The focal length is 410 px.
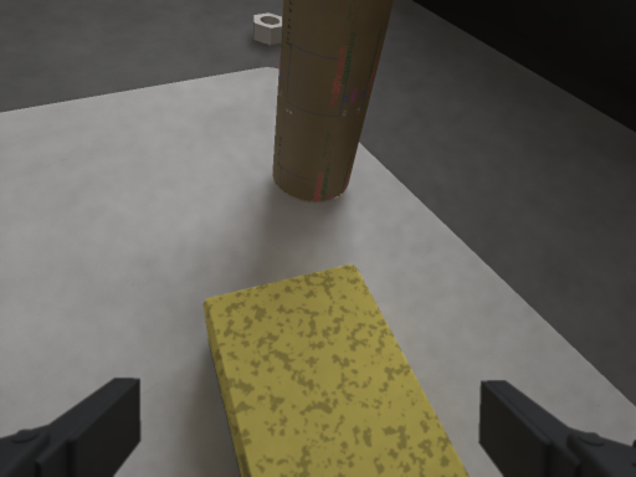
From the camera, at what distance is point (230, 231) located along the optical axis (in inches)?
9.69

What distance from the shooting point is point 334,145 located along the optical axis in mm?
235

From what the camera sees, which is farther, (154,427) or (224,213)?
(224,213)

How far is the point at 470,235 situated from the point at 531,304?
2.27 inches

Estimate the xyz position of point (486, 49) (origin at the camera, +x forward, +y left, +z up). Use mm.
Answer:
(486, -199, 224)

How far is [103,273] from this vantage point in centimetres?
21.6

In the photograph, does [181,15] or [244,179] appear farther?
[181,15]

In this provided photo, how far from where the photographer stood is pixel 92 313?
7.89 inches

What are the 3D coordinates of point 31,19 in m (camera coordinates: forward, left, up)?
(0.389, 0.271, 0.207)

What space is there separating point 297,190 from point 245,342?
122mm

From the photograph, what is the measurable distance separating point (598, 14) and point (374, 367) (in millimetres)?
526

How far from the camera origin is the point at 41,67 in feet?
1.108

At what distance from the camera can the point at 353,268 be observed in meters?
0.195

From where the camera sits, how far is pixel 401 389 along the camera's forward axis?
159mm

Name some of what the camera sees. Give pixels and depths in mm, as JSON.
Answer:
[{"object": "sponge", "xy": [321, 384], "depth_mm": 156}, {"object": "can", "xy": [324, 91], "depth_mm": 208}, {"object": "nut", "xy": [265, 30], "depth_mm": 409}]

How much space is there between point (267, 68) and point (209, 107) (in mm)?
85

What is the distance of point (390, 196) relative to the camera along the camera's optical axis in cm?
28.6

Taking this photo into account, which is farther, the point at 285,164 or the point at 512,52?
the point at 512,52
